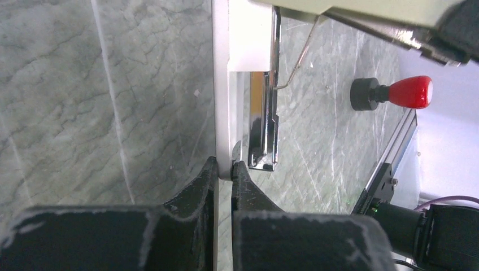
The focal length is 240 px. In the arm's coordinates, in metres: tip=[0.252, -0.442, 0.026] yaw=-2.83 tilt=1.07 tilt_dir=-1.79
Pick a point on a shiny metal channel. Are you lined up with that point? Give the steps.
Shiny metal channel: at (262, 130)
Going straight down, the gripper lands at: (228, 165)
Error right in the picture ≈ 0.002 m
Error up in the picture ≈ 0.022 m
Picture right, in the arm's axes = (cos(yaw), sin(yaw)) = (cos(-2.83), sin(-2.83)) = (-0.952, -0.307)
Picture up, in the arm's axes = (-sin(yaw), cos(yaw)) = (0.307, -0.952)
Move = error right × picture right + error up × picture up = 0.002 × (-0.952, -0.307) + 0.022 × (0.307, -0.952) = (0.005, -0.022) m
Target = tip + move = (0.252, -0.442) + (0.005, -0.022) = (0.257, -0.464) m
Distance to move = √(0.005² + (-0.022)²) = 0.023 m
Lined up (within 0.02 m)? 0.023 ≥ 0.02, so no
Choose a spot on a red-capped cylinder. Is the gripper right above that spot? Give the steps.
Red-capped cylinder: at (392, 93)
Going straight down, the gripper lands at: (228, 165)
Error right in the picture ≈ 0.219 m
Error up in the picture ≈ 0.065 m
Picture right, in the arm's axes = (cos(yaw), sin(yaw)) = (cos(-2.83), sin(-2.83)) = (-0.952, -0.307)
Picture up, in the arm's axes = (-sin(yaw), cos(yaw)) = (0.307, -0.952)
Move = error right × picture right + error up × picture up = 0.219 × (-0.952, -0.307) + 0.065 × (0.307, -0.952) = (-0.189, -0.129) m
Target = tip + move = (0.252, -0.442) + (-0.189, -0.129) = (0.063, -0.571) m
Distance to move = √((-0.189)² + (-0.129)²) = 0.229 m
Lined up (within 0.02 m)? 0.229 ≥ 0.02, so no
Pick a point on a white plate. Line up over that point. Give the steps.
White plate: at (223, 84)
Going straight down, the gripper lands at: (228, 165)
Error right in the picture ≈ -0.022 m
Error up in the picture ≈ 0.043 m
Picture right, in the arm's axes = (cos(yaw), sin(yaw)) = (cos(-2.83), sin(-2.83)) = (-0.952, -0.307)
Picture up, in the arm's axes = (-sin(yaw), cos(yaw)) = (0.307, -0.952)
Move = error right × picture right + error up × picture up = -0.022 × (-0.952, -0.307) + 0.043 × (0.307, -0.952) = (0.034, -0.034) m
Target = tip + move = (0.252, -0.442) + (0.034, -0.034) = (0.286, -0.476) m
Distance to move = √(0.034² + (-0.034)²) = 0.048 m
Lined up before the move (within 0.02 m)? 0.048 ≥ 0.02, so no
